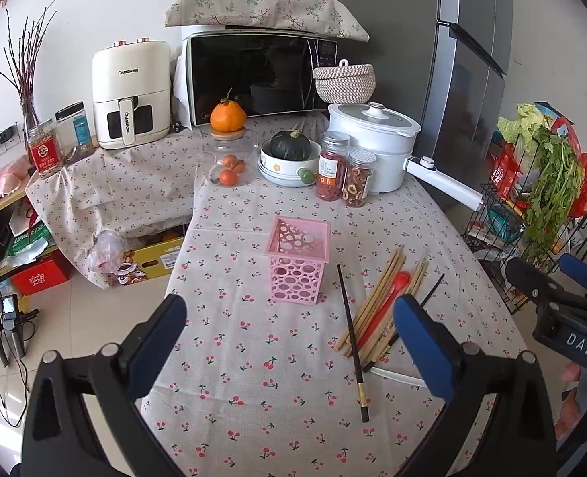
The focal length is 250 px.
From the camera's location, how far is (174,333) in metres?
0.091

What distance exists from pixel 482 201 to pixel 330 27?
2.007 feet

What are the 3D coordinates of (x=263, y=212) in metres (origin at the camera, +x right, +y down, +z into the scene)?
(-0.061, -0.052, 0.501)

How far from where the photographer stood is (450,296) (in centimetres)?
36.1

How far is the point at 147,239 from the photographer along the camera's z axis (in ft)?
2.188

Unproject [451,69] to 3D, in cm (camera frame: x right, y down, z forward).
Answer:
(45.8, -47.3, 47.0)

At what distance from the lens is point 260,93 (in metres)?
0.595

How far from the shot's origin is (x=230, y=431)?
206 millimetres

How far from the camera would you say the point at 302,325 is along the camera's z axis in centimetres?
32.5

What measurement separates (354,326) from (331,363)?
2.54 inches

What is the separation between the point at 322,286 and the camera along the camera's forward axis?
0.378 m

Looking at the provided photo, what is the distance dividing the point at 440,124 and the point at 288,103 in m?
0.472

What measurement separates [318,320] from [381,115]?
1.563 feet

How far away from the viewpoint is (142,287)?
0.686m

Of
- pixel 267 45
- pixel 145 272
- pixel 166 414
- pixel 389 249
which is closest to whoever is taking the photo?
pixel 166 414

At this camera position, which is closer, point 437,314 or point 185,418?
point 185,418

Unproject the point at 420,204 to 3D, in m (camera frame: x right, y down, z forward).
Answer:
(0.323, -0.083, 0.566)

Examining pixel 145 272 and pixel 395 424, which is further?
pixel 145 272

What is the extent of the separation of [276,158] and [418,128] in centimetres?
34.1

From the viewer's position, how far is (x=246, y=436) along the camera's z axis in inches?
8.02

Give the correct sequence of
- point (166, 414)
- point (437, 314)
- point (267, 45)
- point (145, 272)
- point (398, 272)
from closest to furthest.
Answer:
1. point (166, 414)
2. point (437, 314)
3. point (398, 272)
4. point (267, 45)
5. point (145, 272)

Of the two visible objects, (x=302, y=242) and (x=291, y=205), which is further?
(x=291, y=205)

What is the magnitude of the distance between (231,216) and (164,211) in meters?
0.304
